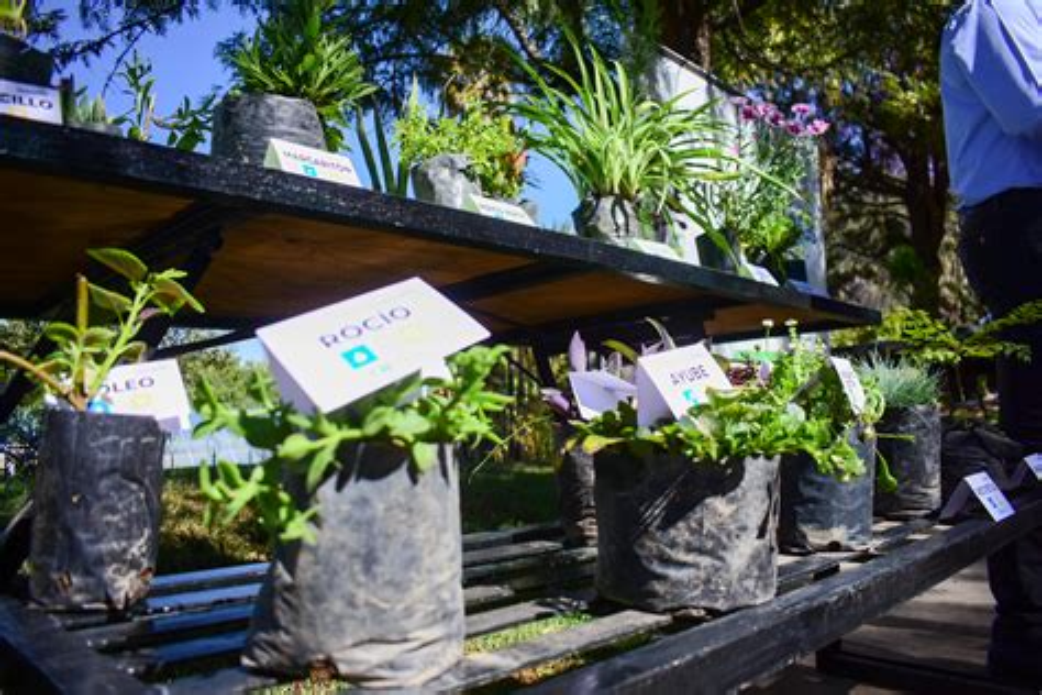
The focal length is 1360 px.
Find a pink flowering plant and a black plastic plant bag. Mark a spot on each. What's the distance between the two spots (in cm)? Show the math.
Pink flowering plant: at (774, 192), depth ≈ 233.2 cm
Black plastic plant bag: at (370, 579), depth ≈ 90.5 cm
Difference in the image plane ≈ 68.1 cm
Depth difference = 233.2 − 90.5 = 142.7 cm
Straight-line distance = √(difference in the image plane² + depth difference²) = √(68.1² + 142.7²) = 158.1 cm
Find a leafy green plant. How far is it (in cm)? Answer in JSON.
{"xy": [335, 432], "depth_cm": 87.9}
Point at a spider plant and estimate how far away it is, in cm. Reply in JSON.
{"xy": [623, 137], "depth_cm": 184.5}
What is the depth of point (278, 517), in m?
0.879
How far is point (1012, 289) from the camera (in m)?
1.992
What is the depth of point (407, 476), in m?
0.922
